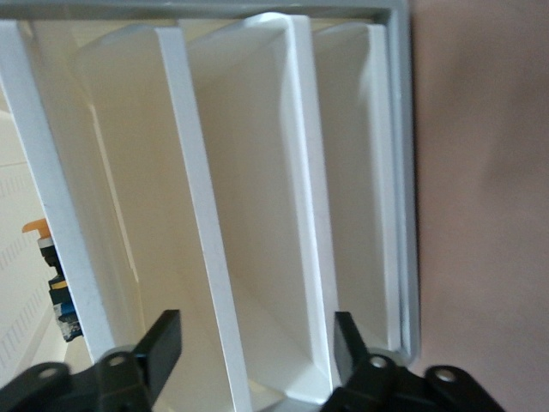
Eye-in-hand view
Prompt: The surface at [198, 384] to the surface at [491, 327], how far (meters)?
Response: About 0.213 m, straight-line.

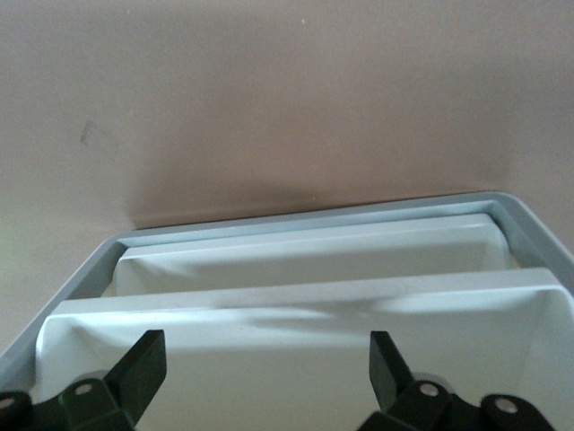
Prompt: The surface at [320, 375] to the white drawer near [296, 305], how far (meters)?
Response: About 0.057 m, straight-line.

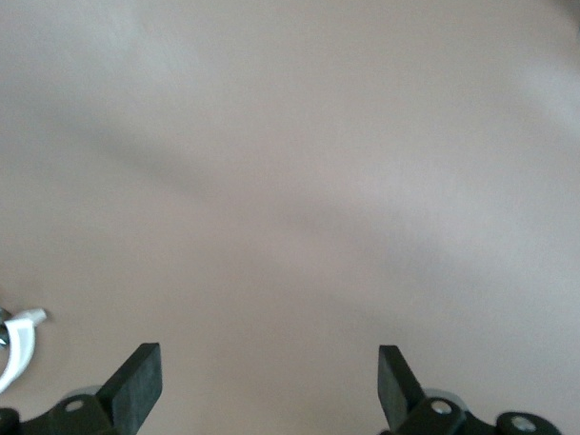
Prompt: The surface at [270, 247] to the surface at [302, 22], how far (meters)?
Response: About 0.226 m, straight-line.

